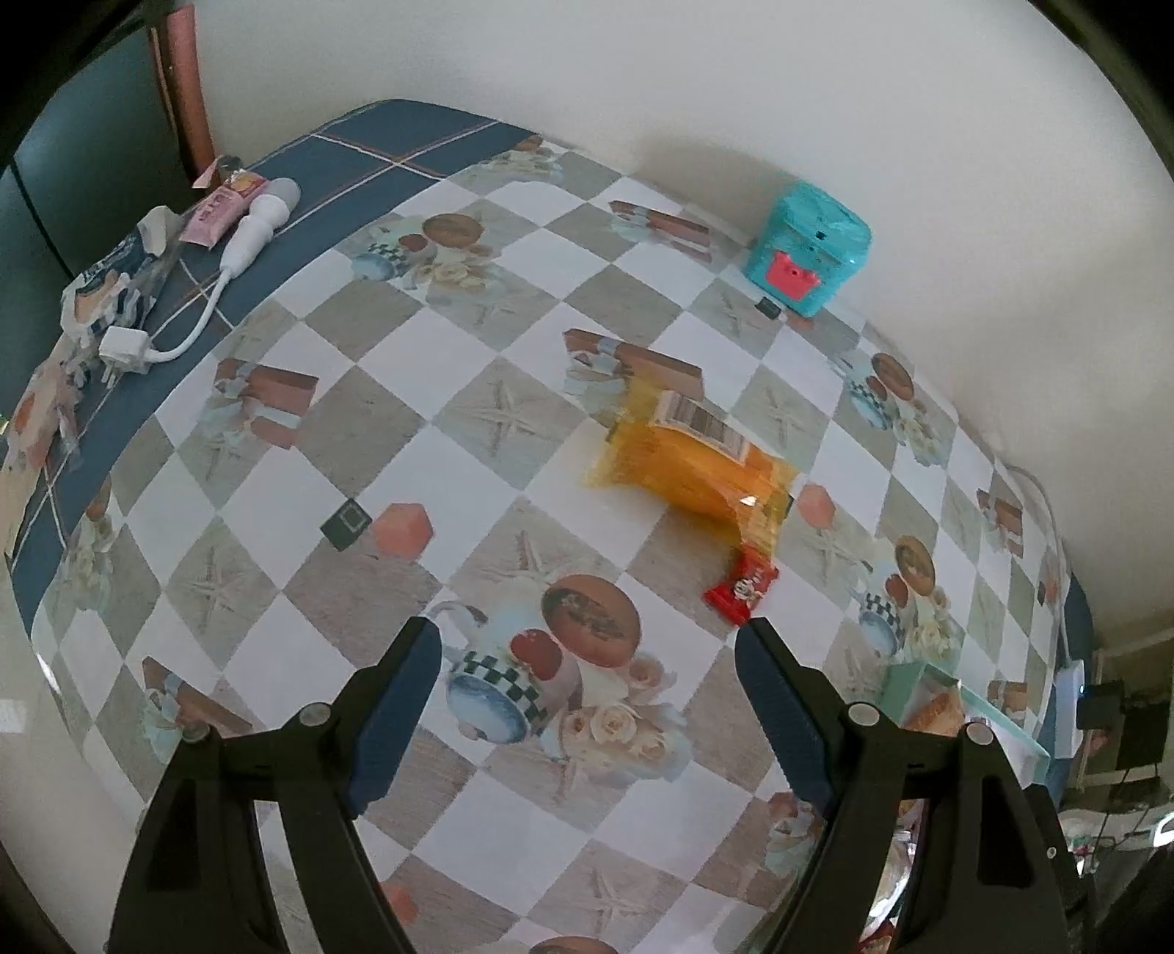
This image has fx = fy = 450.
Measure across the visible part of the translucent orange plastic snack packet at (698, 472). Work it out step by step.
True size ≈ 4.9 cm
Edge pixels: (683, 508), (721, 419)
Apparent size = sqrt((721 - 683)^2 + (508 - 419)^2) = 97 px
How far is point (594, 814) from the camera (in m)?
0.181
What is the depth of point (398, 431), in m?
0.230
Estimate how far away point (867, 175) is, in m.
0.238
